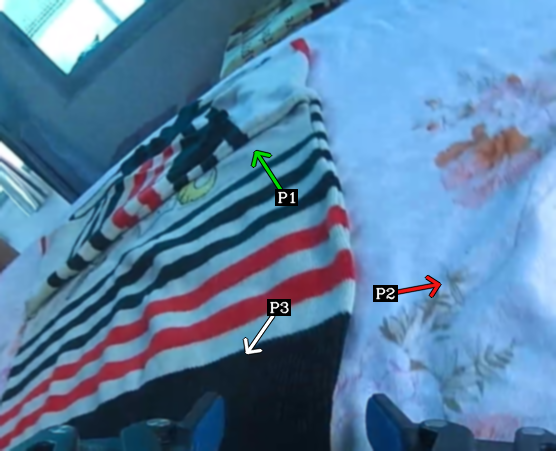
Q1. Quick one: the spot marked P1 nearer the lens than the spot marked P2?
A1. no

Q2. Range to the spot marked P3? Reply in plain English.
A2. 25.2cm.

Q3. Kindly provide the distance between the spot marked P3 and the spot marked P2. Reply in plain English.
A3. Close to 11.7cm.

